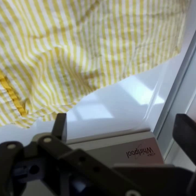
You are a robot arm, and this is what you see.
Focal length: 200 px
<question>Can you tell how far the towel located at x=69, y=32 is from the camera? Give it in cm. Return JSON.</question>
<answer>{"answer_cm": 21.0}</answer>
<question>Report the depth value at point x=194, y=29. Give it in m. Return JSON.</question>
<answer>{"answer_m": 0.350}</answer>
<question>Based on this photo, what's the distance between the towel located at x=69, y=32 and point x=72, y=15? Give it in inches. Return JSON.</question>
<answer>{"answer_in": 0.7}</answer>
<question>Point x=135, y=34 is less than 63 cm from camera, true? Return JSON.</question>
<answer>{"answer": true}</answer>
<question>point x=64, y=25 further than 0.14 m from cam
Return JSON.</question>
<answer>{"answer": true}</answer>
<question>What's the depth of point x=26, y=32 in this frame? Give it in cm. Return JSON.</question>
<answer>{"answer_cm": 20.8}</answer>
